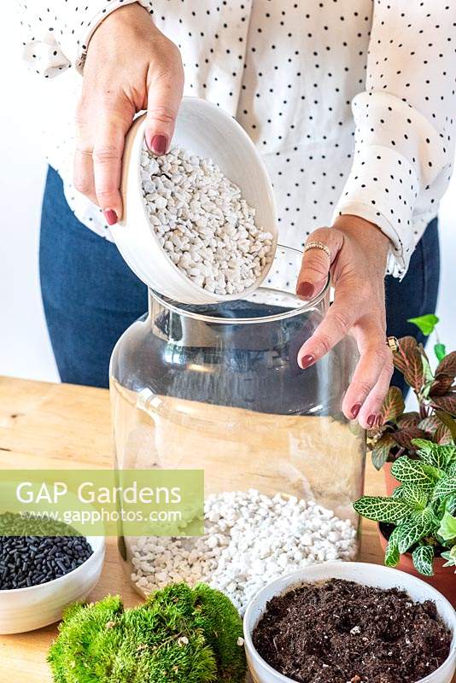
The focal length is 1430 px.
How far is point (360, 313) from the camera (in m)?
1.09
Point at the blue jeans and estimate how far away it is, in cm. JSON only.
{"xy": [121, 297], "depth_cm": 146.8}
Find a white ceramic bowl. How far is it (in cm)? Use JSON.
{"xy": [236, 167], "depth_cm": 106.1}
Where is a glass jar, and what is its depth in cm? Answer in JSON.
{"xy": [241, 434], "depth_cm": 108.0}
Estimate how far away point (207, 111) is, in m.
1.02
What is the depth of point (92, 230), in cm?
144.2
